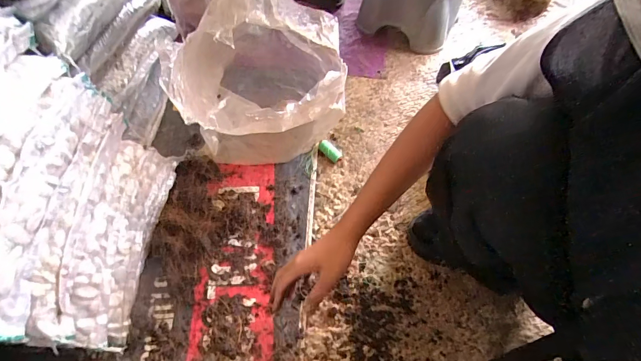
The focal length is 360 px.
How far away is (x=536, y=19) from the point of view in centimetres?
92.0

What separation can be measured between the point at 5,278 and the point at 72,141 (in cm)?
18.1

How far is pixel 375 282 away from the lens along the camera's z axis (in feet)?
1.994

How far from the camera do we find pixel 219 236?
0.633 meters

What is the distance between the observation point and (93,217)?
0.501 m

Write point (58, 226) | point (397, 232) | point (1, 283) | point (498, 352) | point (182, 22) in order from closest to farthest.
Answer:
1. point (1, 283)
2. point (58, 226)
3. point (498, 352)
4. point (397, 232)
5. point (182, 22)

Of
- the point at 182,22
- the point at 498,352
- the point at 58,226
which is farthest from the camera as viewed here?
the point at 182,22

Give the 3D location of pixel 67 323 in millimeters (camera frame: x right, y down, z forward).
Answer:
(-312, 176, 438)

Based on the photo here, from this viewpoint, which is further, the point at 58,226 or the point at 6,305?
the point at 58,226

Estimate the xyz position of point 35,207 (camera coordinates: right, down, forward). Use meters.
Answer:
(-0.339, 0.032, 0.422)

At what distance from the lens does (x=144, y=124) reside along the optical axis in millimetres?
719

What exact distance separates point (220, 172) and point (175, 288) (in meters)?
0.230

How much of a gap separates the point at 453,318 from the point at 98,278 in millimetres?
544

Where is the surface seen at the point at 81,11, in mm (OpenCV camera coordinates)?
(-355, -250, 527)

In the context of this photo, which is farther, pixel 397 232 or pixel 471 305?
pixel 397 232

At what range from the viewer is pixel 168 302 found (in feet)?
1.906

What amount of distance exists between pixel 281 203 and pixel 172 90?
1.039 ft

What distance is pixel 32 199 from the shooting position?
1.383ft

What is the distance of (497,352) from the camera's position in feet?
1.822

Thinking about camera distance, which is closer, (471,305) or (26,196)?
(26,196)

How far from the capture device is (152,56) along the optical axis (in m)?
0.696

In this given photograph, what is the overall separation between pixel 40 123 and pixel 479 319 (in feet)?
2.253

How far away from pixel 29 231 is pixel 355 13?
86.2cm
